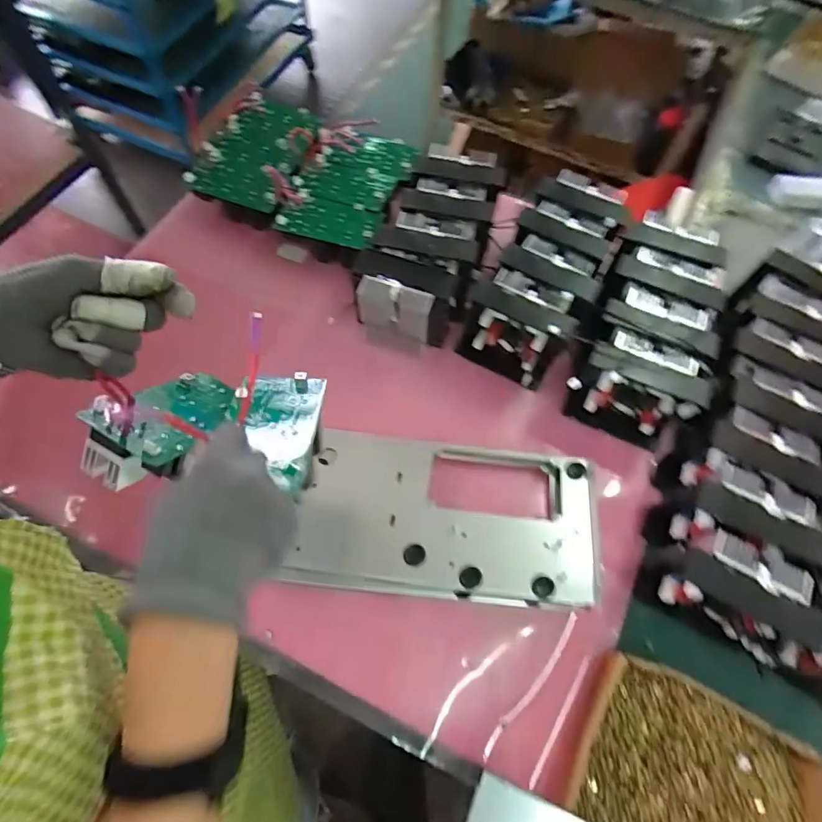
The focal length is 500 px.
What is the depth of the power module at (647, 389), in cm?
64.6
